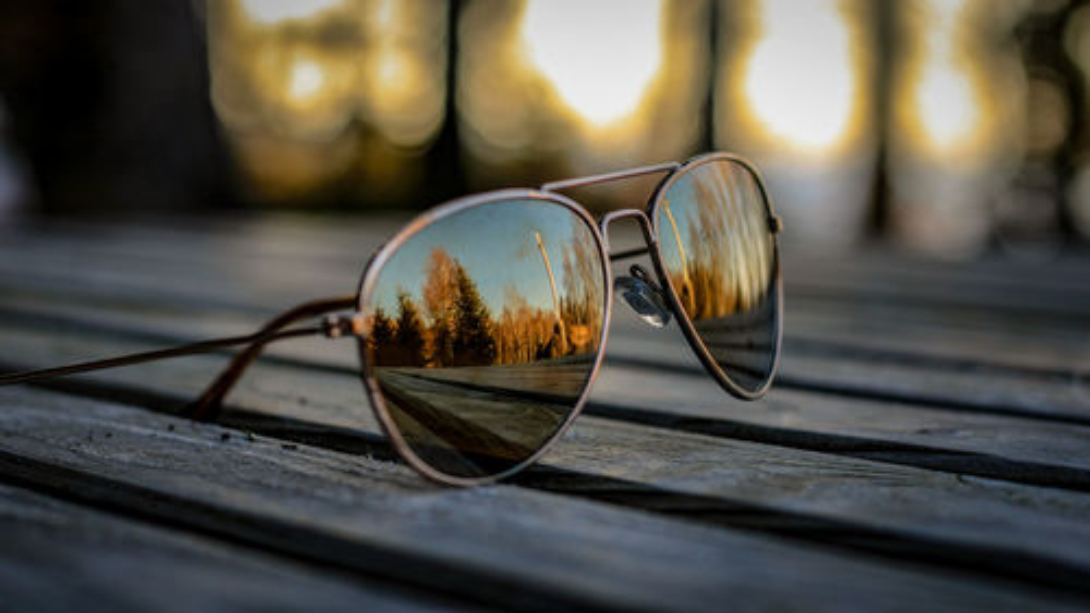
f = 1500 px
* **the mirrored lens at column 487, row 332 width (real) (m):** 0.052
